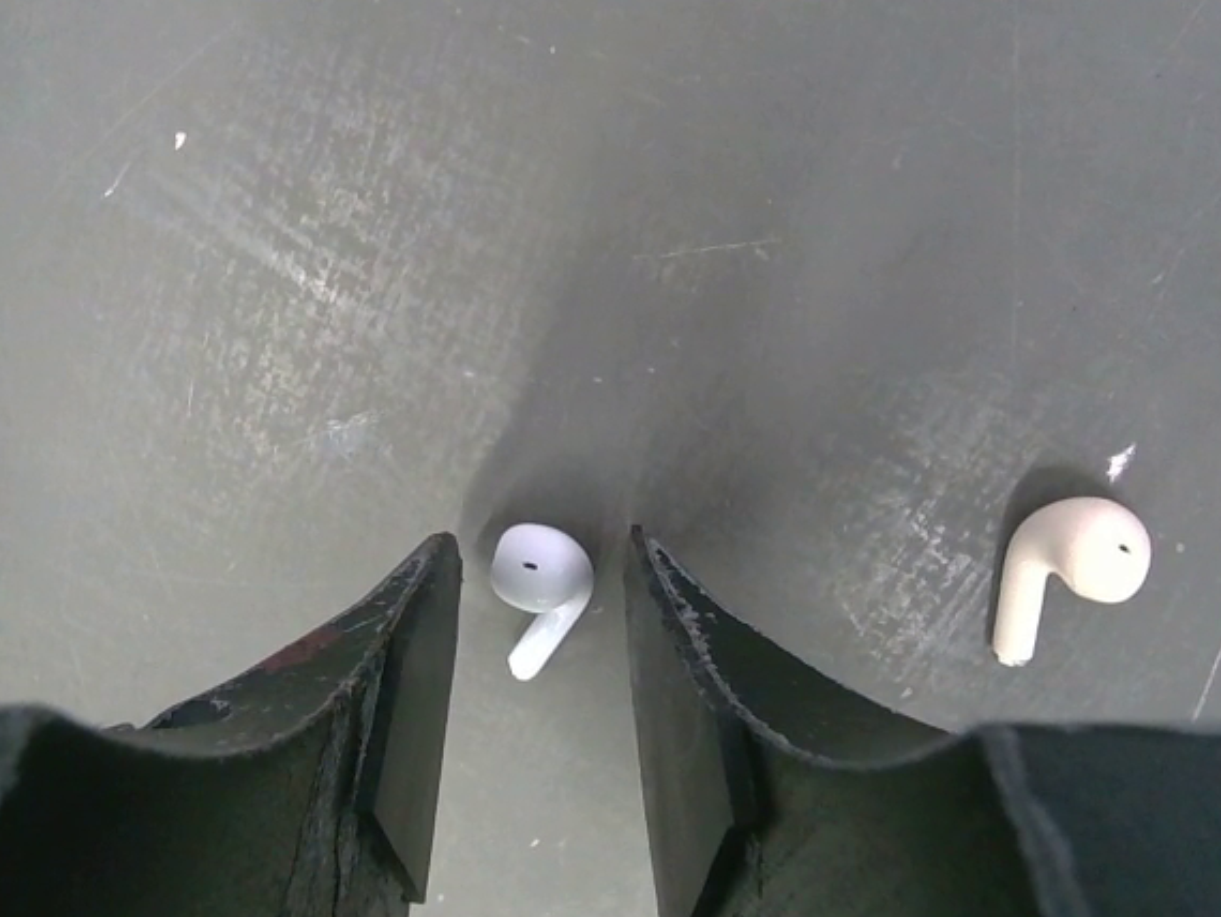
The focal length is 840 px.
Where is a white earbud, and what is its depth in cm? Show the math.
Position in the image: (1093, 543)
Endpoints: (999, 607), (1138, 519)
Size in pixels = sqrt((1138 - 999)**2 + (607 - 519)**2) = 165 px
Physical size ~ 2.5 cm
Distance = focal length * physical size / size in pixels = 840 * 2.5 / 165 = 12.7 cm
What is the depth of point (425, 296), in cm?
14.8
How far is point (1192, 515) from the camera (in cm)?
13.1
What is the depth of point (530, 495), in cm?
15.3
